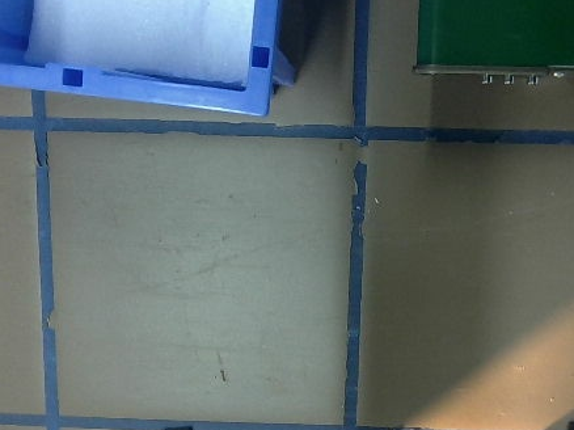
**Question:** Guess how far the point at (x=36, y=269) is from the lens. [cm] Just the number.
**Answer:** 48.8

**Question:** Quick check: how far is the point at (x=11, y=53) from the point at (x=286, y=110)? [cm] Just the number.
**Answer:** 18.8

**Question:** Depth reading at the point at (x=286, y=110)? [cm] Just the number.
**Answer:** 45.4

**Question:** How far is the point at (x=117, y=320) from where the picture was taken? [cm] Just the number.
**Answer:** 49.0

